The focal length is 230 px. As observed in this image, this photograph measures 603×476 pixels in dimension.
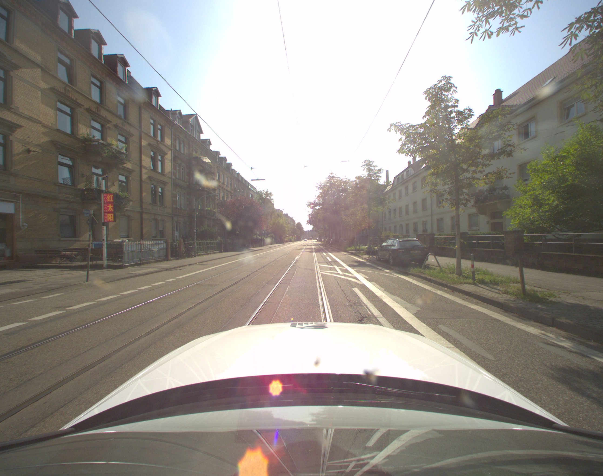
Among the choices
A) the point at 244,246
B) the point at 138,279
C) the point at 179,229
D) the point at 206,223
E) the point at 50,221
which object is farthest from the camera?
the point at 244,246

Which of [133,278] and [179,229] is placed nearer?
[133,278]

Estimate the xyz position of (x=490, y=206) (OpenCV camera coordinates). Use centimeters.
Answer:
(1568, -257, 1919)

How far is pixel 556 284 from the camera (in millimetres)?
6412

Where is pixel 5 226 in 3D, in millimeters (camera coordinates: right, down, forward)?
(-16855, -589, 12681)

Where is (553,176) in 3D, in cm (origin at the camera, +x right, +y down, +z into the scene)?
(1245, -299, 1134)

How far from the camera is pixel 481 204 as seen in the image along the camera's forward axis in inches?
748

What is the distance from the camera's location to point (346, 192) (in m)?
40.7

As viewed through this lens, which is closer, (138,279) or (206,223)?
(138,279)

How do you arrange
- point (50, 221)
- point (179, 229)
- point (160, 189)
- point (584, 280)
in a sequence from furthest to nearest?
point (179, 229) > point (160, 189) > point (50, 221) > point (584, 280)

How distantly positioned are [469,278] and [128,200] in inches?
1016

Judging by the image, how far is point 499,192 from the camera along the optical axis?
18.3 meters

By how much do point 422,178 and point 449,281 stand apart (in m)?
3.51

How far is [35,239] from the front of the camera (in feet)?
44.4

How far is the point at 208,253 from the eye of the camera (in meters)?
23.4

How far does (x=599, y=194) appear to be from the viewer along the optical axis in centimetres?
866

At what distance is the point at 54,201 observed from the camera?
14755mm

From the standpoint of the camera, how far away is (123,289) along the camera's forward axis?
7585 mm

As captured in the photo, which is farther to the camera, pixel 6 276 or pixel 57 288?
pixel 6 276

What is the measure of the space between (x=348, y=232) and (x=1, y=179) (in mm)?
52267

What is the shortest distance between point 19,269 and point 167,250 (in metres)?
7.10

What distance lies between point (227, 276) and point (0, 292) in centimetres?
702

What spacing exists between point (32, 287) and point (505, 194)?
27461 millimetres
